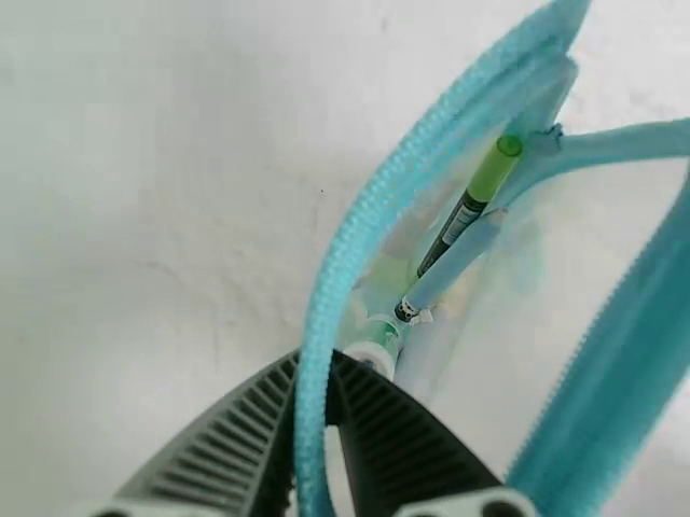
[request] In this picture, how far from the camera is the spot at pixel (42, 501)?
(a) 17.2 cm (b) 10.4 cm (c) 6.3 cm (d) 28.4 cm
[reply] d
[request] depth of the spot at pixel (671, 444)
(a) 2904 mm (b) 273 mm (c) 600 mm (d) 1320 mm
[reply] b
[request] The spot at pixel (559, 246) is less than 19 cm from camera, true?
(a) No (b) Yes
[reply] a
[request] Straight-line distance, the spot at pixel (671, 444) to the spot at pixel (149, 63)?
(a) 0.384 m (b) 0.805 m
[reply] a
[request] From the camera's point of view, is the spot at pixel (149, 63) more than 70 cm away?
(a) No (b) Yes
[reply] a
